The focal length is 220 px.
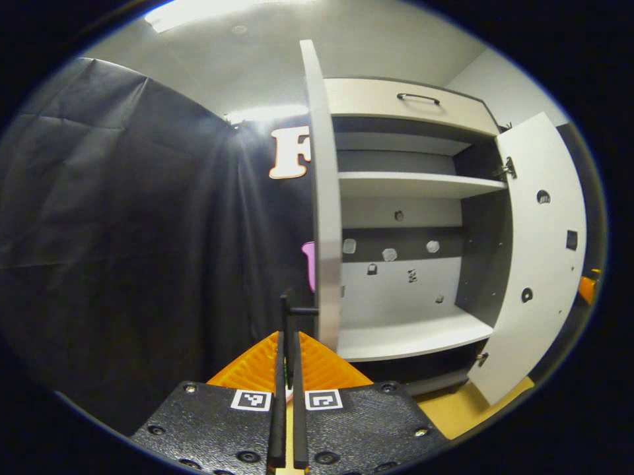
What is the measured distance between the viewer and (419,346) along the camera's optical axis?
1.431 ft

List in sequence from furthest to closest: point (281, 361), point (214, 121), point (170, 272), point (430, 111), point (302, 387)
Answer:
point (214, 121)
point (170, 272)
point (430, 111)
point (281, 361)
point (302, 387)

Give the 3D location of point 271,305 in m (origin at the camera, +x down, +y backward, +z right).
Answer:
(0.394, -1.008, -0.227)

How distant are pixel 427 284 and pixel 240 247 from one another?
85.3cm

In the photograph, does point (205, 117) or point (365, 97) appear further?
point (205, 117)

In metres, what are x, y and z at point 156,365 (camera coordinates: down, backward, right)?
(0.437, -0.376, -0.456)

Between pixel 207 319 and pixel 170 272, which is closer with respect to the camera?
pixel 170 272

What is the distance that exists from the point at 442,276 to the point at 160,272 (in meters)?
0.93

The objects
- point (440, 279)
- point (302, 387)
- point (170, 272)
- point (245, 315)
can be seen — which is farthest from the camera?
point (245, 315)

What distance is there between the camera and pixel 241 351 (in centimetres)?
89.0

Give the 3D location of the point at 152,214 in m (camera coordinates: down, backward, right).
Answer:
(-0.080, -0.468, -0.468)

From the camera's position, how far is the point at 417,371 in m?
0.53

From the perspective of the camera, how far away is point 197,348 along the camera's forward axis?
57.7 centimetres

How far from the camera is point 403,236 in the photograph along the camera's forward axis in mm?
659

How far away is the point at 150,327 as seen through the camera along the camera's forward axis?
40.4 cm

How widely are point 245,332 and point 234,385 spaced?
42.21 inches

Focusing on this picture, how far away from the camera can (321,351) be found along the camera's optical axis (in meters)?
0.10

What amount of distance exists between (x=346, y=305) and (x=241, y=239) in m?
0.63

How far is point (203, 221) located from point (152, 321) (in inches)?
18.48

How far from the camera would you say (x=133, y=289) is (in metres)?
0.38

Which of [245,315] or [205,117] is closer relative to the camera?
[205,117]

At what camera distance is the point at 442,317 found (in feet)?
1.89

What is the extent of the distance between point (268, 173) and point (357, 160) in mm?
511
